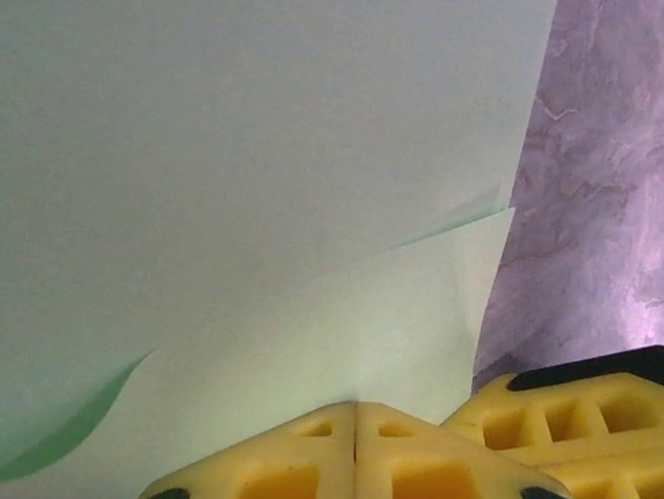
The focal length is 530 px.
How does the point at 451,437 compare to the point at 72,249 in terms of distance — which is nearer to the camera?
the point at 72,249

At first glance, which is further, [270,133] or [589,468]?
[589,468]

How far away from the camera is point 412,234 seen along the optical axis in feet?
0.292

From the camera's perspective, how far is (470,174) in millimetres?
96

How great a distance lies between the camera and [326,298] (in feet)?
0.260

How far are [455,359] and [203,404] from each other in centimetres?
6.5

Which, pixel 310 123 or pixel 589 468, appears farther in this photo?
pixel 589 468

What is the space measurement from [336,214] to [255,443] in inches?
1.34

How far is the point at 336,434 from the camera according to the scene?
78 mm

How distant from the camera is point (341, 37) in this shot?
6.4 cm

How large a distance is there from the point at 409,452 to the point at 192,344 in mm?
32

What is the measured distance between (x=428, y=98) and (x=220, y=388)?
0.051 metres

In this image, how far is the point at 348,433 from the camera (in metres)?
0.078

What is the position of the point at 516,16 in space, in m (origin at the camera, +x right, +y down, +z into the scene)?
(0.032, -0.040, 0.090)

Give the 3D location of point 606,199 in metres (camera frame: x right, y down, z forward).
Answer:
(0.082, -0.015, 0.156)

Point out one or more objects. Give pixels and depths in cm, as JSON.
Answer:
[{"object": "paper", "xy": [242, 151], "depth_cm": 5.9}]

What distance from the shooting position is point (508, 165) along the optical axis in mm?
105

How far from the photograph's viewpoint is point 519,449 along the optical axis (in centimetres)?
10.7
